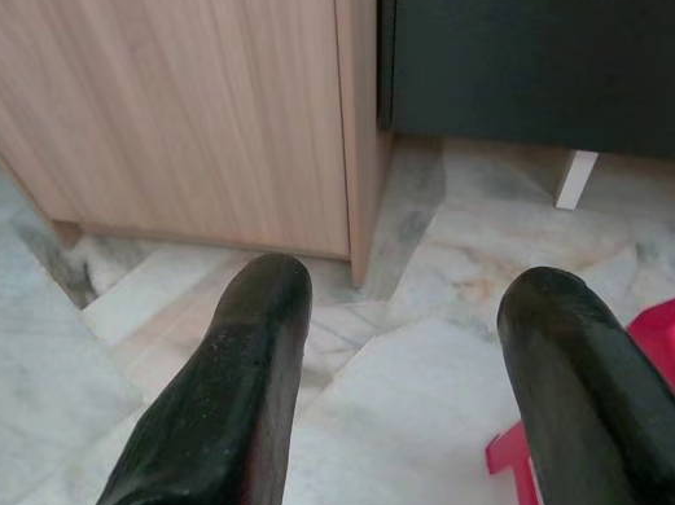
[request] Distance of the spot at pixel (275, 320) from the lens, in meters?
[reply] 0.081 m
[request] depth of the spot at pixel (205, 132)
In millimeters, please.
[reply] 723 mm
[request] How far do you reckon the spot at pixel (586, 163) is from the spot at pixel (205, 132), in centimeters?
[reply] 65.5 cm
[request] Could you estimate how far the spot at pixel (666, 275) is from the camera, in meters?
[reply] 0.909 m
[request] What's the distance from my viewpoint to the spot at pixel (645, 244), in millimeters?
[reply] 958 mm
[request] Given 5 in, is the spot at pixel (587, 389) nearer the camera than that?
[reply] Yes
